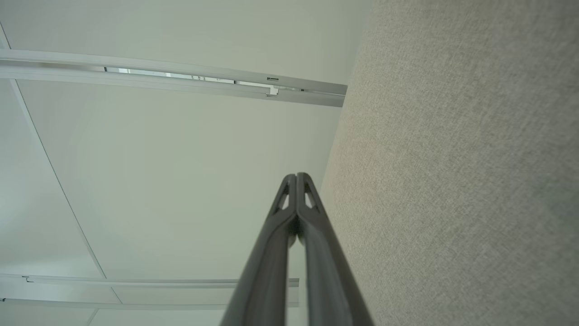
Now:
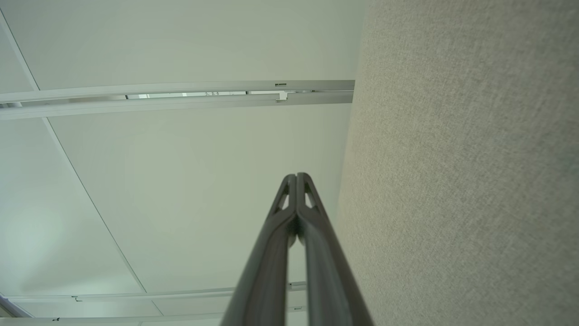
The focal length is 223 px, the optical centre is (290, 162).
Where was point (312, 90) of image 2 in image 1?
[302, 89]
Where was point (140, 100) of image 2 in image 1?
[120, 75]
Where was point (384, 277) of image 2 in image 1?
[357, 277]
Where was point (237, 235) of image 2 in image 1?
[210, 226]
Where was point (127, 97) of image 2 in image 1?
[106, 69]
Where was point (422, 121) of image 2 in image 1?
[412, 130]
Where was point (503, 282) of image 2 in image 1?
[473, 287]
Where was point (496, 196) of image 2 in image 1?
[474, 207]
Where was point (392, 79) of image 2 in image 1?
[386, 87]
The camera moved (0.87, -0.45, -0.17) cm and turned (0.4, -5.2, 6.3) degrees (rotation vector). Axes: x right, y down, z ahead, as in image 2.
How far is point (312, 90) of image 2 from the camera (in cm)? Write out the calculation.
Match in image 1: (302, 89)
Lens distortion: small
With the camera's turn undone = (302, 89) rotated by (-0.4, 5.2, -6.3) degrees = (314, 88)
Shift in x = 314 - 312 = 2 px, too small to triangulate
Depth: about 68.6 cm
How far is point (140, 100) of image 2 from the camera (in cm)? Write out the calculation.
Match in image 1: (120, 75)
Lens distortion: small
With the camera's turn undone = (120, 75) rotated by (-0.4, 5.2, -6.3) degrees = (143, 99)
Shift in x = 143 - 140 = 3 px, too small to triangulate
Depth: about 62.9 cm
